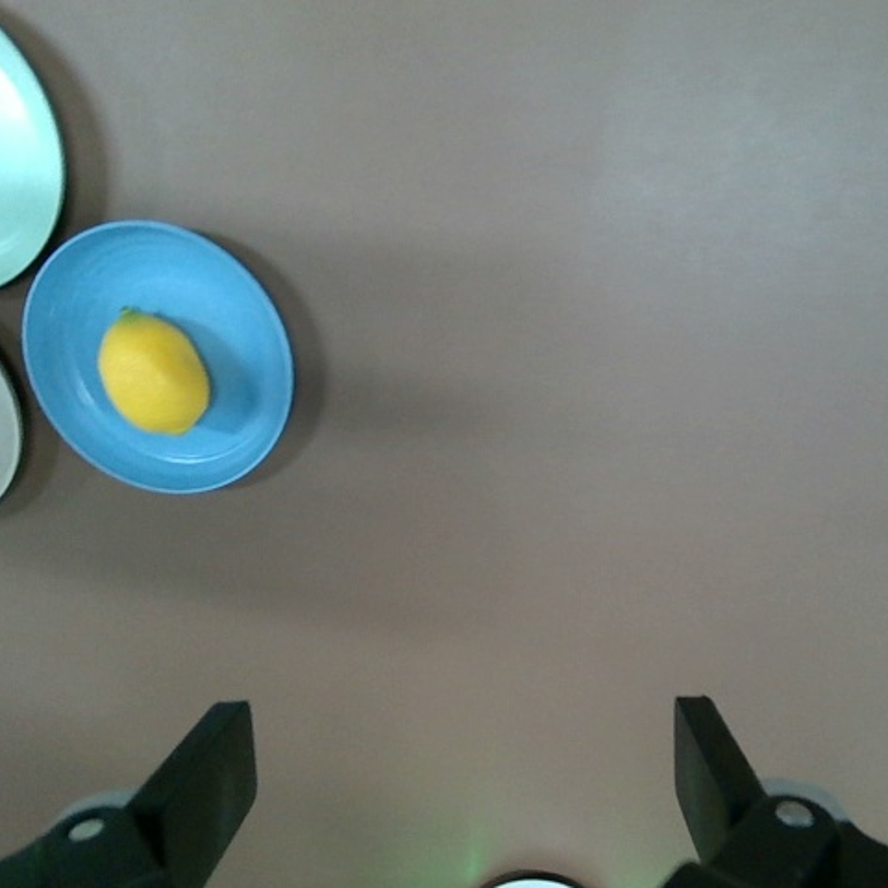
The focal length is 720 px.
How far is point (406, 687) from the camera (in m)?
0.613
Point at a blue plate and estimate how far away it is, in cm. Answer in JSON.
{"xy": [232, 289], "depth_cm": 50.4}
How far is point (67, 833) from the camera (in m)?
0.101
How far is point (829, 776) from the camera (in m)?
0.604
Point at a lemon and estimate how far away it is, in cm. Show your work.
Pixel: (154, 370)
Edge pixels: (123, 414), (184, 333)
Size in the image = sqrt((184 - 123)^2 + (414 - 333)^2) = 101 px
True size ≈ 6.9 cm
Distance = focal length * true size / size in the image = 720 * 6.9 / 101 = 49.2 cm
